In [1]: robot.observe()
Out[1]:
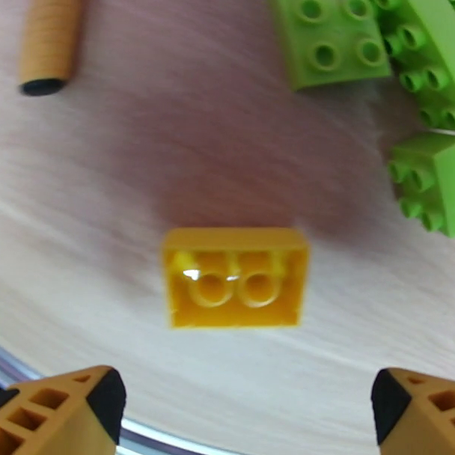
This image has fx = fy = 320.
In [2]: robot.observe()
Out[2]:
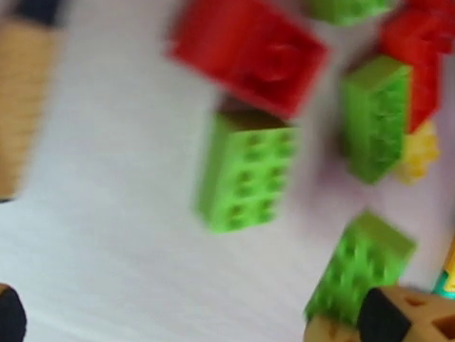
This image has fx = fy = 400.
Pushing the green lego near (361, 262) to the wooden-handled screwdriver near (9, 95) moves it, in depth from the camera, closer
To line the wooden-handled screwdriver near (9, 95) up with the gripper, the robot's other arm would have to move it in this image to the right.
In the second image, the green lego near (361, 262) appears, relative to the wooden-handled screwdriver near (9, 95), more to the right.
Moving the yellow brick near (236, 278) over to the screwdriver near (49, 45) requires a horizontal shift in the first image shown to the left.
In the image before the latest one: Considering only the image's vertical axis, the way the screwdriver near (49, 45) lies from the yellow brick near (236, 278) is up.
